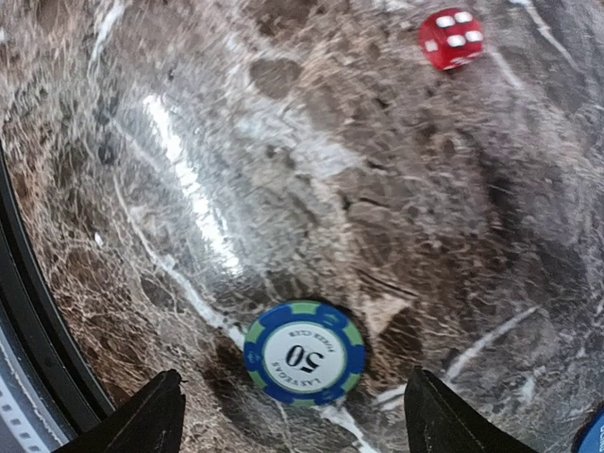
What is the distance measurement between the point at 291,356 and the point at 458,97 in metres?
0.102

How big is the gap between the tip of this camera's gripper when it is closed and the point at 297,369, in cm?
0.8

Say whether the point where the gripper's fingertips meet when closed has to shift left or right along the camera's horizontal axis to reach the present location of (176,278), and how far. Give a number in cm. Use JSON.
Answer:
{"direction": "left", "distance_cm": 4.1}

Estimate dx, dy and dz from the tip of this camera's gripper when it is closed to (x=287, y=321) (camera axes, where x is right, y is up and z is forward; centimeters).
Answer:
(-0.2, 2.2, 0.5)

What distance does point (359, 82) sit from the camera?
9.5cm

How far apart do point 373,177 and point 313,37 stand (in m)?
0.051

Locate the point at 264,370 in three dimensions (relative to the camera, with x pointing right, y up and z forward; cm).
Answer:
(-1.0, -4.8, 10.1)

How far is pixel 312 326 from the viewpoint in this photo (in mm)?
98

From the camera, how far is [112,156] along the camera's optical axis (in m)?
0.106

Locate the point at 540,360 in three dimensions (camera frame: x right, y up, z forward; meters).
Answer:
(0.101, -0.054, 0.097)

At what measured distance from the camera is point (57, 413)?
0.407ft

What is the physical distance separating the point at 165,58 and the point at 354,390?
0.138 m

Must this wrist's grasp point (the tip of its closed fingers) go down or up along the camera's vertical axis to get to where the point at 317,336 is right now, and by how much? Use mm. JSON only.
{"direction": "up", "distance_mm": 17}

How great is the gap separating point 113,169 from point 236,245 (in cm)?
5.5

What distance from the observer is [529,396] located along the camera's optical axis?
0.099m

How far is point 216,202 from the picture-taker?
10.4 centimetres

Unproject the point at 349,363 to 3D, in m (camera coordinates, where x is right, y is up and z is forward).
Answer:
(0.018, -0.044, 0.098)

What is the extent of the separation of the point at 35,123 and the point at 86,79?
0.035 meters

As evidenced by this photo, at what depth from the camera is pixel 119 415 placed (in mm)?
63

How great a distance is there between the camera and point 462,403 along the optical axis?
68 millimetres

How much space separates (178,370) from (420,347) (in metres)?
0.090

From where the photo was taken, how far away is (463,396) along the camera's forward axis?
10.2 centimetres
